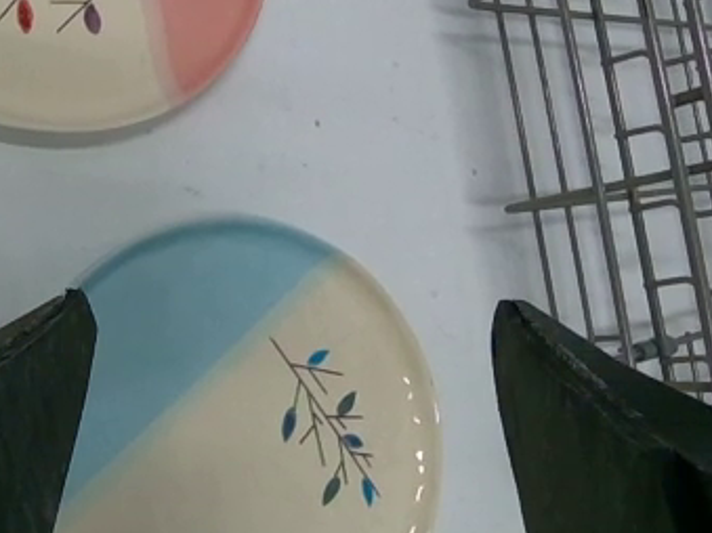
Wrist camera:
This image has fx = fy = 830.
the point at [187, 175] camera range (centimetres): 34.8
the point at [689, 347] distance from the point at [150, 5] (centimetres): 38.2
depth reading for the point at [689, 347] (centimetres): 52.1
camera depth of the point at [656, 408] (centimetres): 9.5
